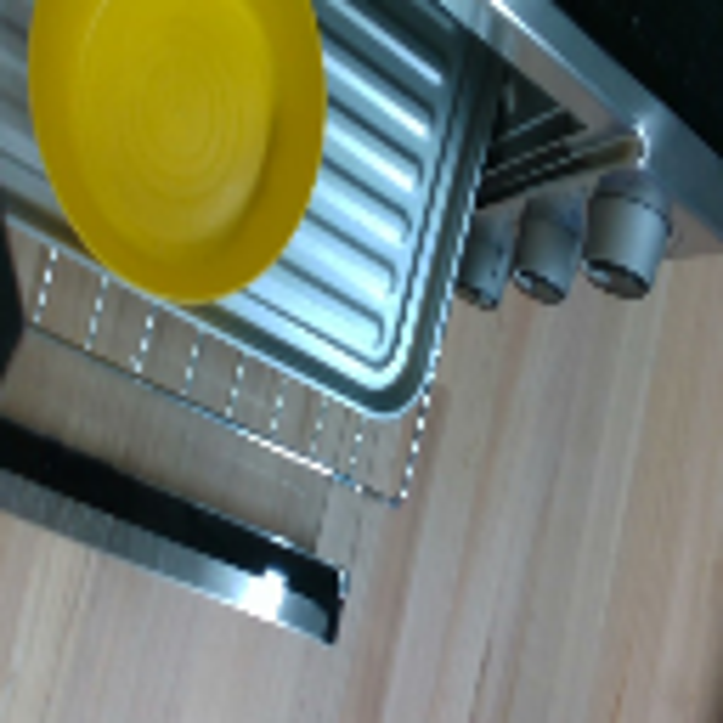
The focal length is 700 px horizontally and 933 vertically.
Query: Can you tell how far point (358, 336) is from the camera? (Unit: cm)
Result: about 36.2 cm
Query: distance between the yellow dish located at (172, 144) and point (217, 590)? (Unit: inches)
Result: about 7.4 in
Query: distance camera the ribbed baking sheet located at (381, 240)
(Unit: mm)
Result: about 364 mm
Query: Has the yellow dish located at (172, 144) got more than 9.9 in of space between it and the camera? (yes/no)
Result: yes
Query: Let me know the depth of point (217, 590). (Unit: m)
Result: about 0.396 m
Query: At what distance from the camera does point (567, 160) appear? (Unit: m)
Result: about 0.324 m
